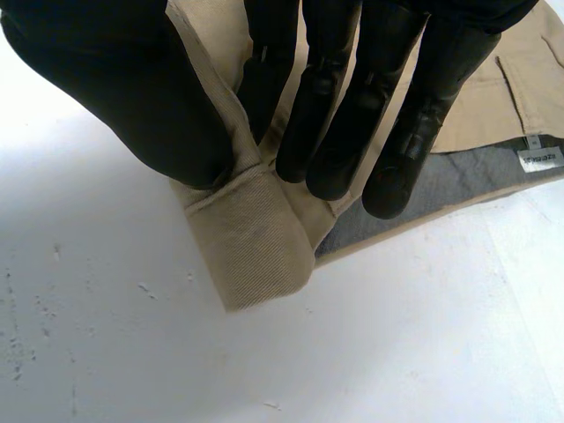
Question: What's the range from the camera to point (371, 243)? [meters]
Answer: 0.172

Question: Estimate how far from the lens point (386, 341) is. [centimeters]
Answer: 16.1

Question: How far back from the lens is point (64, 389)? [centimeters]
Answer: 10.5

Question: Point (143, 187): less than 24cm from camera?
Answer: Yes

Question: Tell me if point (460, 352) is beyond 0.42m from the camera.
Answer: No

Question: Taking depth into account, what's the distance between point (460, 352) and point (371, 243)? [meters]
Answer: 0.075

